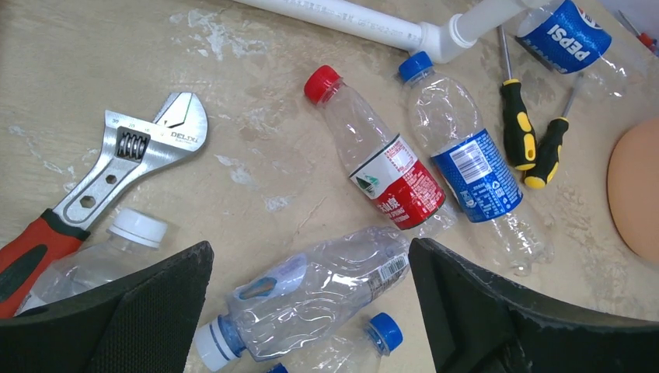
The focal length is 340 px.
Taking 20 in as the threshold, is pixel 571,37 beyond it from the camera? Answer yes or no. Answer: no
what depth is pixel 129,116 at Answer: around 9.3 in
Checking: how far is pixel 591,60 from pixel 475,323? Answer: around 16.6 in
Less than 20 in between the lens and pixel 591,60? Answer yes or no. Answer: yes
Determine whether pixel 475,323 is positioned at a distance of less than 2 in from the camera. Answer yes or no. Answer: no
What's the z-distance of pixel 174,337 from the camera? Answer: around 4.2 in
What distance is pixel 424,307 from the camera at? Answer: around 5.1 in
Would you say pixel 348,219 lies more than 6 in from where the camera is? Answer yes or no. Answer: yes
